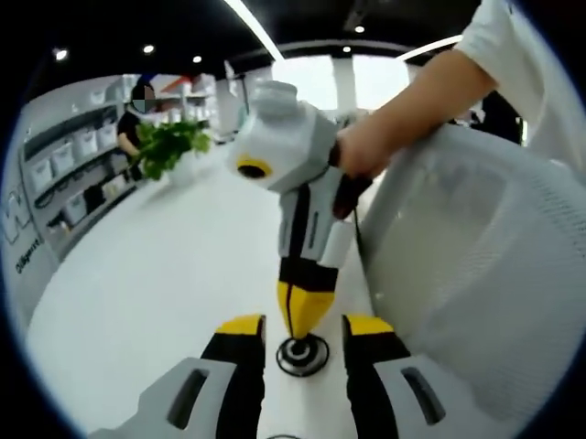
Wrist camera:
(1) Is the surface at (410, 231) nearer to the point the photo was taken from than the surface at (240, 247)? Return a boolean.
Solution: true
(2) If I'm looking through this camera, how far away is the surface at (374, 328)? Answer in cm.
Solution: 8.4
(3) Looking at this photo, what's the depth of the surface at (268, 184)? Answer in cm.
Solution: 15.6
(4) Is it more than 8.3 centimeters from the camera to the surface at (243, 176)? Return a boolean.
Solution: true
